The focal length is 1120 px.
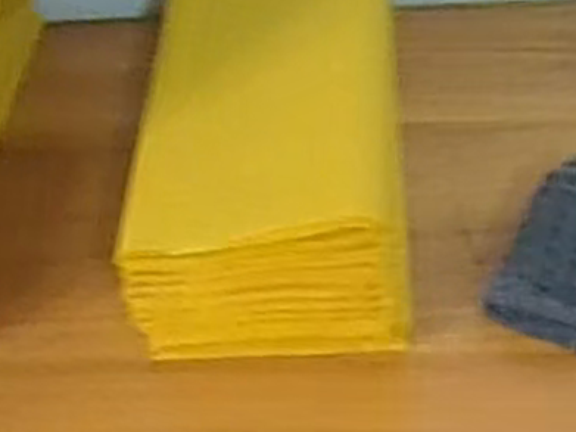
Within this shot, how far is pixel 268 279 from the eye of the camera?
50.3cm

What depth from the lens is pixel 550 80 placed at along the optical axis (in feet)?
2.296

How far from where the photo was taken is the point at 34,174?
2.154 ft

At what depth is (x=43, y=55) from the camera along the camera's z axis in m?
0.753

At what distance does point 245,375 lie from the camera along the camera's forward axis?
54.8cm

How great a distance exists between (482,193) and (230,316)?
0.164 meters

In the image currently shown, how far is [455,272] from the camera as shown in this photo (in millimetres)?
565

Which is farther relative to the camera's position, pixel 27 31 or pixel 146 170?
pixel 27 31

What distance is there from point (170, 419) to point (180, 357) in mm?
30

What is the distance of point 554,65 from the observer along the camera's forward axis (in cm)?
71.1

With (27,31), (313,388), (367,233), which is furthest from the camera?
(27,31)

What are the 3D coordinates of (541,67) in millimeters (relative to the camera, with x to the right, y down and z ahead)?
(159, -93, 710)

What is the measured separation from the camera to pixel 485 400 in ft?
1.711

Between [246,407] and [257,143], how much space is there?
0.424 ft

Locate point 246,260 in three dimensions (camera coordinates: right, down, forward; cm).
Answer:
(-1.8, 2.0, 49.8)

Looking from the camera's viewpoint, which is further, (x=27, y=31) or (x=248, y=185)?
(x=27, y=31)

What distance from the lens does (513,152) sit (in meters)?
0.627

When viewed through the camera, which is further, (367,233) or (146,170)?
(146,170)

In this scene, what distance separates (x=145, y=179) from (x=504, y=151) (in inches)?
8.24

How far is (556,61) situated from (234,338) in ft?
1.023

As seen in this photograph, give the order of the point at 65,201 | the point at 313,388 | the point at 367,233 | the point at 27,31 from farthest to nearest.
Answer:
the point at 27,31
the point at 65,201
the point at 313,388
the point at 367,233

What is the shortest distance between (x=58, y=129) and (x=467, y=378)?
0.308 m

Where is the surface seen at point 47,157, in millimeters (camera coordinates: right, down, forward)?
(-143, -35, 671)
